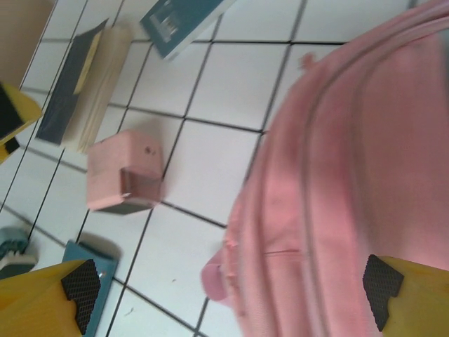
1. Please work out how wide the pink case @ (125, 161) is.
7.6 cm
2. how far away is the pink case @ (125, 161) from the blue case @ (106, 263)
12.2 cm
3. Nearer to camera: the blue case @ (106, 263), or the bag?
The bag
